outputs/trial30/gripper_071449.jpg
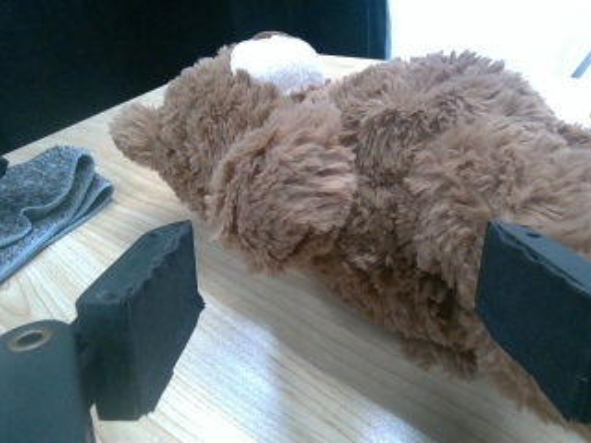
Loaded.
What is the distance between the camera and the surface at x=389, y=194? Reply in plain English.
It's about 0.144 m away.

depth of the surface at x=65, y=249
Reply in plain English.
It's 0.303 m away.

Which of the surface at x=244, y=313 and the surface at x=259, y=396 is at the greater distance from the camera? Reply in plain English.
That's the surface at x=244, y=313.

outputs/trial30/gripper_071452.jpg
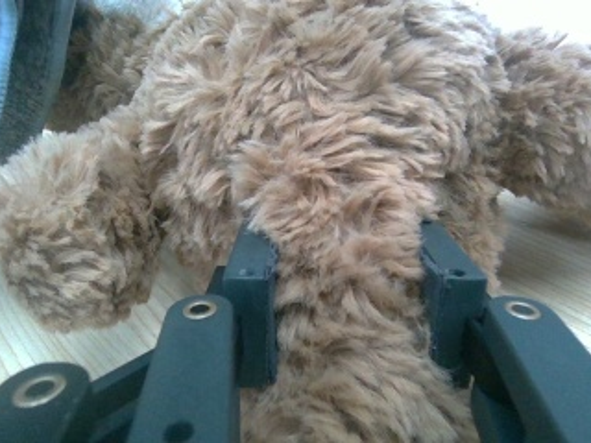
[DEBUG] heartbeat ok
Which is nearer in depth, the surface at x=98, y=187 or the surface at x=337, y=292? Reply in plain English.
The surface at x=337, y=292, it seems.

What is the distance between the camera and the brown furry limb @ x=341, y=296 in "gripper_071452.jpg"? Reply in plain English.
Its depth is about 0.081 m.

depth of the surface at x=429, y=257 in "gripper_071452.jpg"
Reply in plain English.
That's 0.080 m.

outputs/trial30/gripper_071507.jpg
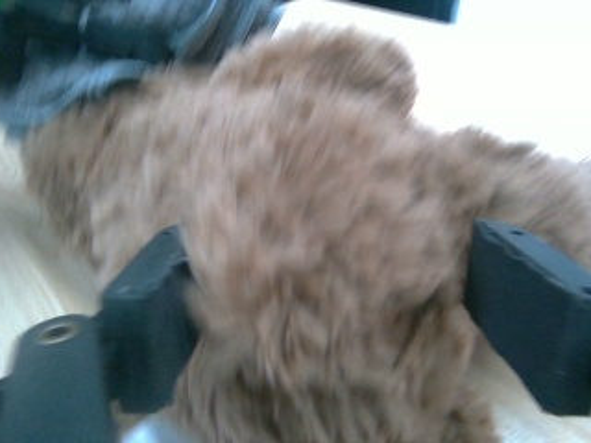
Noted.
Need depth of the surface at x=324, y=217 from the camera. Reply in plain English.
Looks like 0.094 m.

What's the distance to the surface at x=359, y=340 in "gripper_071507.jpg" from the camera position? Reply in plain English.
I'd say 0.092 m.

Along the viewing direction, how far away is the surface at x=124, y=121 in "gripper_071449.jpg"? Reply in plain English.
Roughly 0.227 m from the viewpoint.

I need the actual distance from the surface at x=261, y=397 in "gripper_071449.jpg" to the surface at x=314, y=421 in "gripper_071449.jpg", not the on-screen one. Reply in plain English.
Just about 0.028 m.

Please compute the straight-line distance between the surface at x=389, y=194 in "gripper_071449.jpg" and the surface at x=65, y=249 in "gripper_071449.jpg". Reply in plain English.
It comes to 0.262 m.

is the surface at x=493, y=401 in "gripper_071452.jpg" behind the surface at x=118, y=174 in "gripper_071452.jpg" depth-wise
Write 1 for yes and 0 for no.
0

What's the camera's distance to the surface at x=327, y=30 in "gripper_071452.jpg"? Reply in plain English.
Its depth is about 0.094 m.

